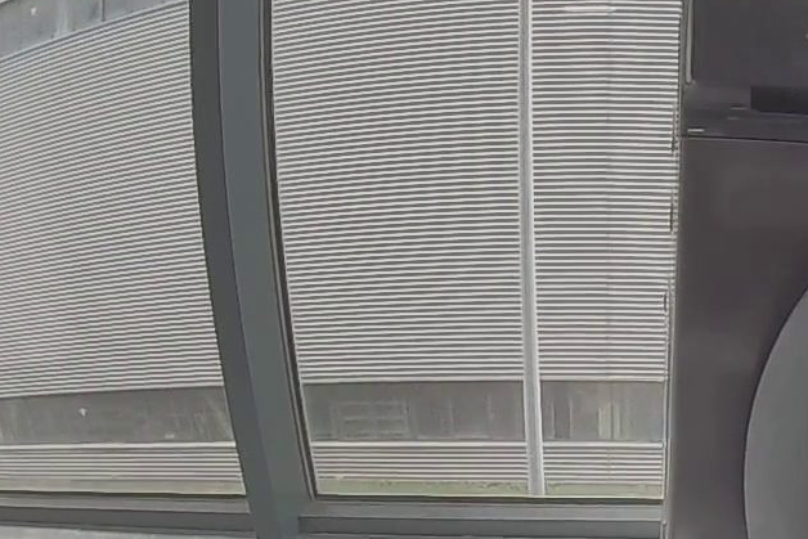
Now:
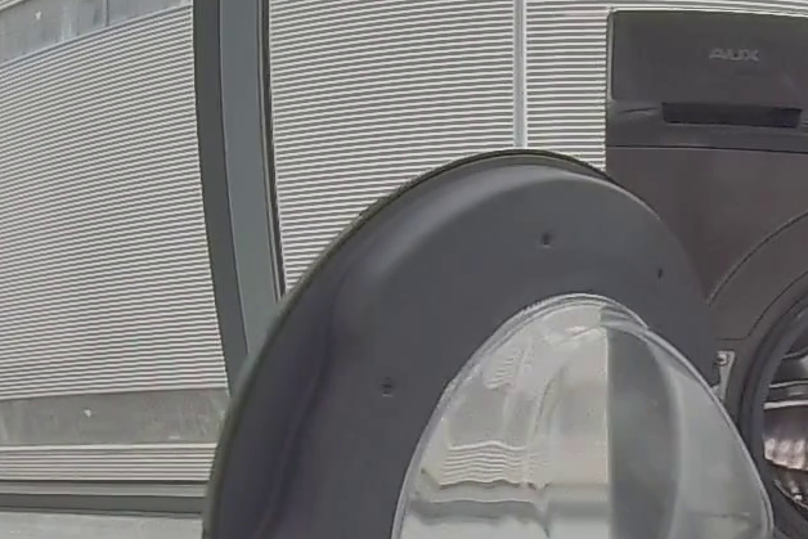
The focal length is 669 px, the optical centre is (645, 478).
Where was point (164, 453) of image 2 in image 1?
[160, 455]
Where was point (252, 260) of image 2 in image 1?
[252, 261]
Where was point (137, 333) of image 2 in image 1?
[128, 336]
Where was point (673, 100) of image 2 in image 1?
[763, 86]
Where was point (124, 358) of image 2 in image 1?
[116, 364]
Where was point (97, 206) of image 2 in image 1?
[87, 202]
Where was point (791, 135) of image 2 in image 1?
out of view
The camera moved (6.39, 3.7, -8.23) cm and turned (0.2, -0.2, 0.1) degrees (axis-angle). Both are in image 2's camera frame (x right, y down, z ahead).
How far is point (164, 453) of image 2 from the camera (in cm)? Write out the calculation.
In image 1: (160, 455)
Lens distortion: too large to triangulate
Depth by eye ≈ 146.8 cm
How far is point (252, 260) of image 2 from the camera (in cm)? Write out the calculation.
In image 1: (252, 261)
Lens distortion: too large to triangulate
Depth by eye ≈ 121.3 cm
